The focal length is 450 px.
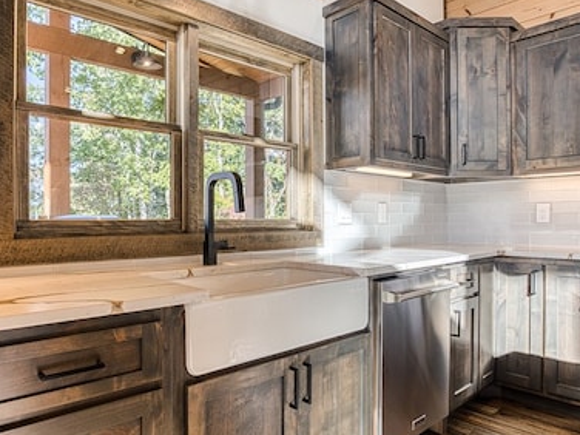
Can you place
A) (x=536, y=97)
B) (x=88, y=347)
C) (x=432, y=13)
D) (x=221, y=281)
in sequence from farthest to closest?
(x=432, y=13), (x=536, y=97), (x=221, y=281), (x=88, y=347)

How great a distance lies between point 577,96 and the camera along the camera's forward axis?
2783mm

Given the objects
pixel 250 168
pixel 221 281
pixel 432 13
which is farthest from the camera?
pixel 432 13

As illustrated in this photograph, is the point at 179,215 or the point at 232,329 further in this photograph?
the point at 179,215

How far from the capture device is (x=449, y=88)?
120 inches

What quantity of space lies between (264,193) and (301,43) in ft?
2.80

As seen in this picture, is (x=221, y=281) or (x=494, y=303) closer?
(x=221, y=281)

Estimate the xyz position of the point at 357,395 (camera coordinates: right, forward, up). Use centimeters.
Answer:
(28, 184, -74)

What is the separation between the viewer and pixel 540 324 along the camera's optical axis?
8.48 feet

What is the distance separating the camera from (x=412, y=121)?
2746 mm

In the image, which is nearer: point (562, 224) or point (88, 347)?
point (88, 347)

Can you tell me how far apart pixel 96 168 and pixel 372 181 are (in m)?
1.75

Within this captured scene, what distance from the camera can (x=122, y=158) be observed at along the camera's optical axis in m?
1.91

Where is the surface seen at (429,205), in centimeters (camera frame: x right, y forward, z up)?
(107, 346, 8)

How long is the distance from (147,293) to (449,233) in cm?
295

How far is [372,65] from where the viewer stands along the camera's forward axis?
8.15 ft

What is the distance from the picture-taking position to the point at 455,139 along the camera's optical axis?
3034 mm

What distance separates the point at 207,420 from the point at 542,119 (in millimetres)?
2732

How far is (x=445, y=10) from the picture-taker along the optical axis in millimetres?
3760

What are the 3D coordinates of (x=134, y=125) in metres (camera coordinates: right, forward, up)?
(-0.66, 1.91, 0.39)

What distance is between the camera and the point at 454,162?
3035mm

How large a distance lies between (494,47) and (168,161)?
228 centimetres

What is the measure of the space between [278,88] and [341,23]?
20.2 inches
